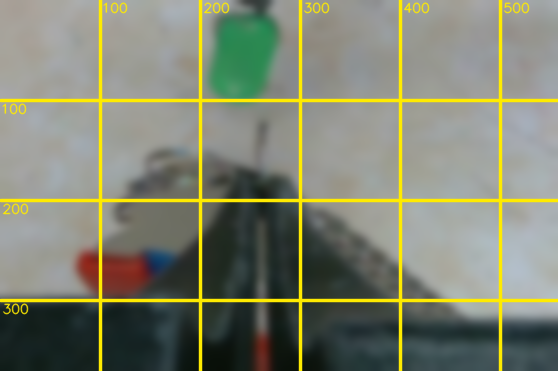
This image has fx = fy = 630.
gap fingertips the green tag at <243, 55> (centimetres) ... 8
